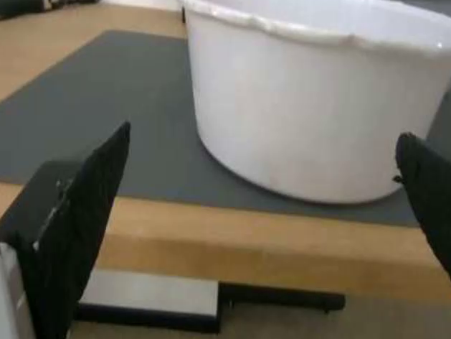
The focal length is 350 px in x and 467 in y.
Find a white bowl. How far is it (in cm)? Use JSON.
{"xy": [310, 77], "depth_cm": 20.0}
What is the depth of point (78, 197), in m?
0.093
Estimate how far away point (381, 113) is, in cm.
21.0
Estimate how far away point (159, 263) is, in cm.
21.9
